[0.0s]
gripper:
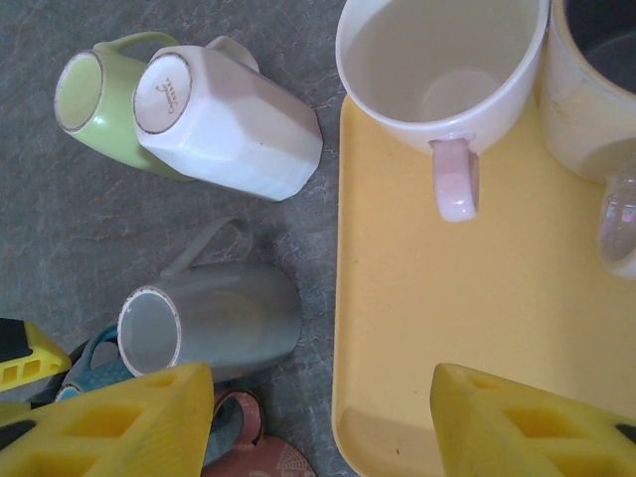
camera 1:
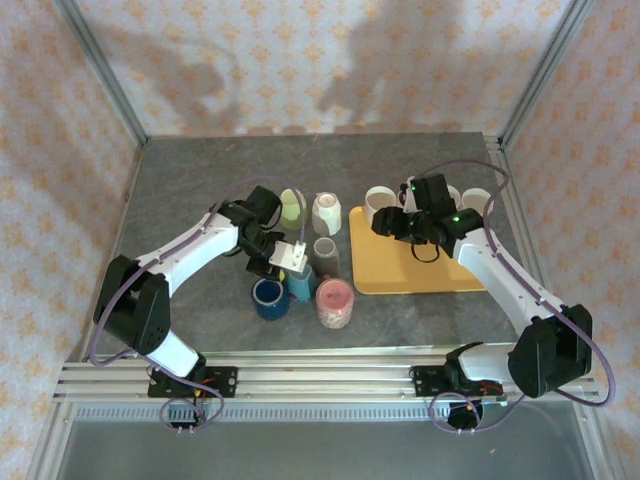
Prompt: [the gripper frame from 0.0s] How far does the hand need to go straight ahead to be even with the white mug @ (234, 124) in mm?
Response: About 150 mm along the axis.

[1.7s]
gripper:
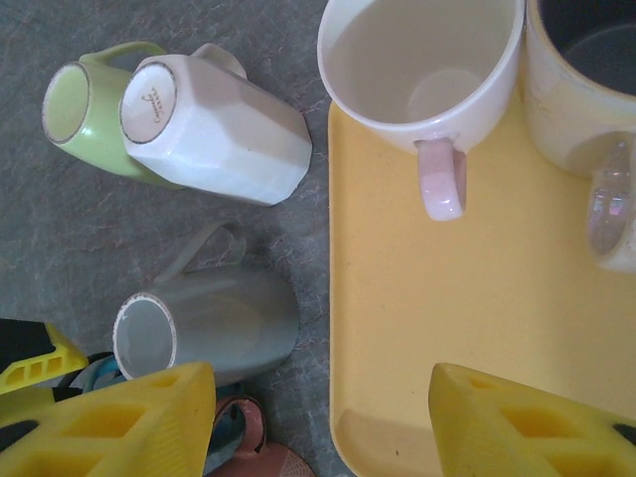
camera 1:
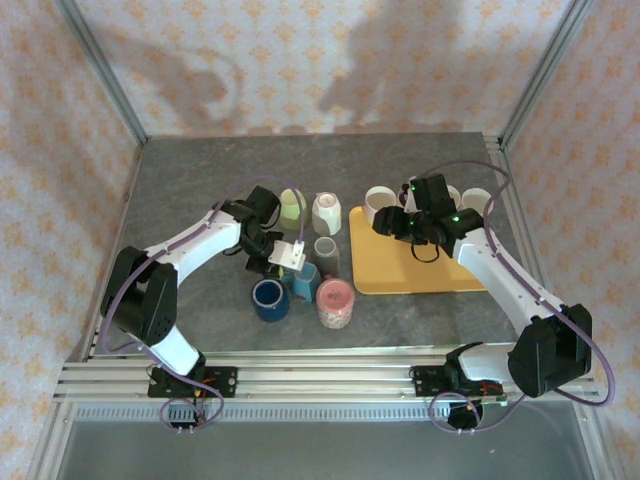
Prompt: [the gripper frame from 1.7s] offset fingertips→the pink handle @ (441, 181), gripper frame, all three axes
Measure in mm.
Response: Go 48 mm right, 24 mm up and 81 mm forward.

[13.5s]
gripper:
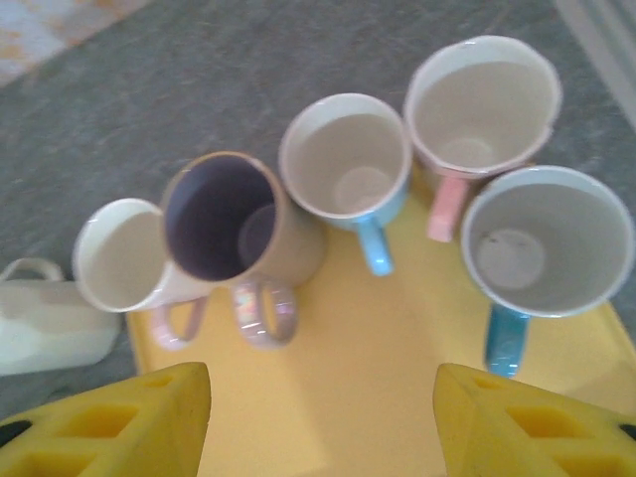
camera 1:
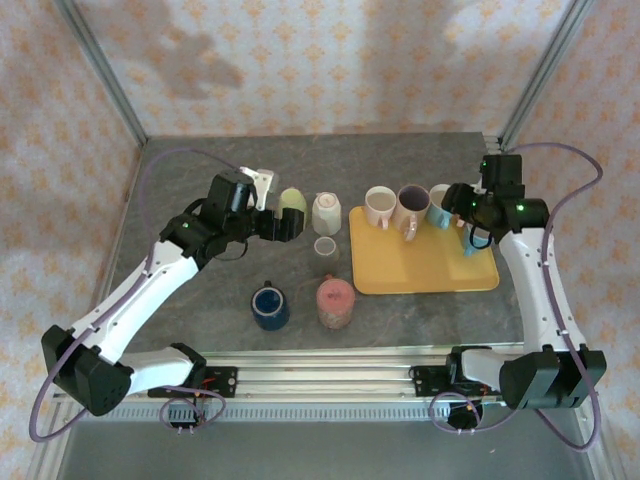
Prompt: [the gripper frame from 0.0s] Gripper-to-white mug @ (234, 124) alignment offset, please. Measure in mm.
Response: Jog 49 mm left and 34 mm up.

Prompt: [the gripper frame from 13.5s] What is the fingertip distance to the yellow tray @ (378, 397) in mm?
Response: The yellow tray @ (378, 397) is 238 mm away.

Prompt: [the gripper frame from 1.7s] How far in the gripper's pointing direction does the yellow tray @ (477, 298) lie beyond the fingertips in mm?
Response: 121 mm from the fingertips.

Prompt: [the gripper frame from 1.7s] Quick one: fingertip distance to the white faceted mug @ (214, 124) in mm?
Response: That's about 161 mm.

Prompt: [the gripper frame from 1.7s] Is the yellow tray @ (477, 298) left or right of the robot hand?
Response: Hmm, right.

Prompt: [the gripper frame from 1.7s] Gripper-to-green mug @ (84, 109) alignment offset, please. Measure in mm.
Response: Approximately 155 mm left and 36 mm up.

